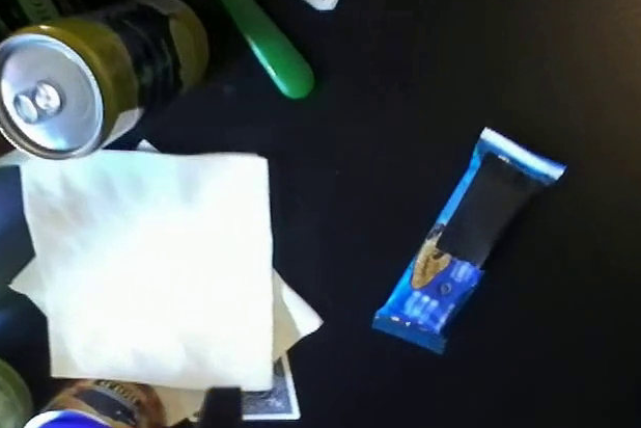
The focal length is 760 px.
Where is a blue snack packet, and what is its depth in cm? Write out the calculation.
Location: (465, 240)
Edges: (410, 343), (525, 147)
Apparent size = √((525 - 410)² + (343 - 147)²) = 227 px
Physical size ≈ 14.4 cm
Distance = focal length · physical size / apparent size = 760 · 14.4 / 227 = 48.2 cm
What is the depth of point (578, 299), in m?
0.475
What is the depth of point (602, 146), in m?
0.430
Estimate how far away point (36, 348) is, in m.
0.578
